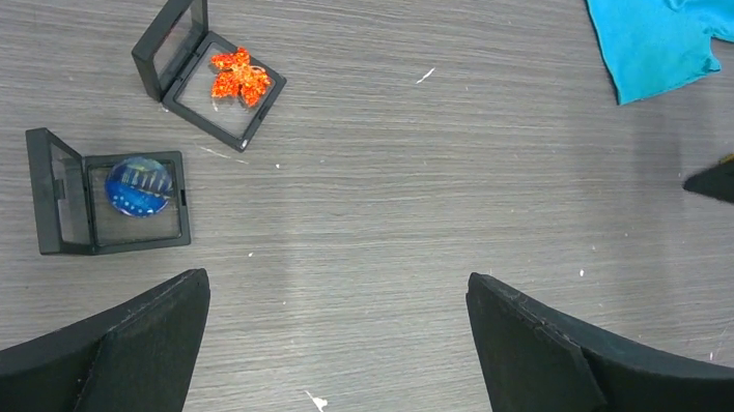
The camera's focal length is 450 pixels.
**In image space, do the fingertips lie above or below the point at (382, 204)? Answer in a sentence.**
The fingertips appear below the point at (382, 204) in the picture.

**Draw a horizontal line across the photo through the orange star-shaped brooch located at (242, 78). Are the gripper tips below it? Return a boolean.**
True.

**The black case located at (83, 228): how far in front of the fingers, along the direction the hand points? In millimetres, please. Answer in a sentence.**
Along where the gripper points, the separation between its tips and the black case located at (83, 228) is 106 mm.

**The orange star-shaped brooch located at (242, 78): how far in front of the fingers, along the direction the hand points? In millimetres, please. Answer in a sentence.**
Along where the gripper points, the separation between its tips and the orange star-shaped brooch located at (242, 78) is 219 mm.

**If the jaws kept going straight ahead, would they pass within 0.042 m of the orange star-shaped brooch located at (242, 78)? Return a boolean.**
False

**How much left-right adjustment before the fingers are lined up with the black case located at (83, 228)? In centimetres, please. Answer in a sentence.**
The left/right gap between the gripper fingers and the black case located at (83, 228) measures 16.9 cm left.

